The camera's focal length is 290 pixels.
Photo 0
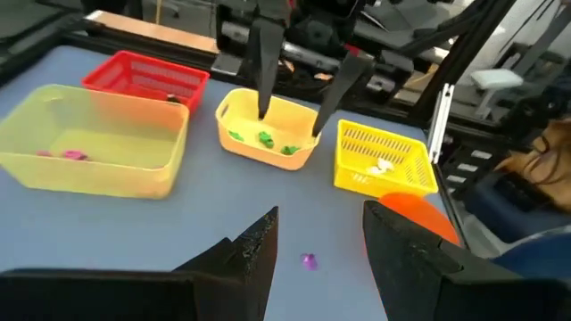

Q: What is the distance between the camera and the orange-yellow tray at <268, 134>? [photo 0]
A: 19.3 inches.
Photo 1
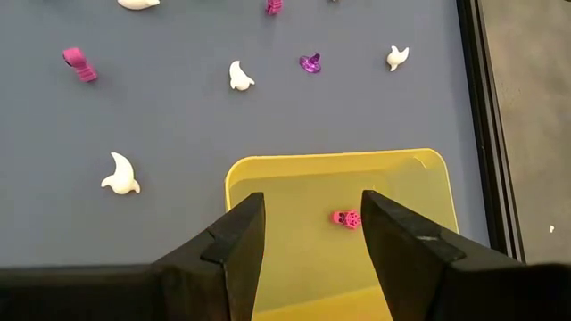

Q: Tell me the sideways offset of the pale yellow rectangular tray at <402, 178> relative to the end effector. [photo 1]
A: Right by 4.1 inches.
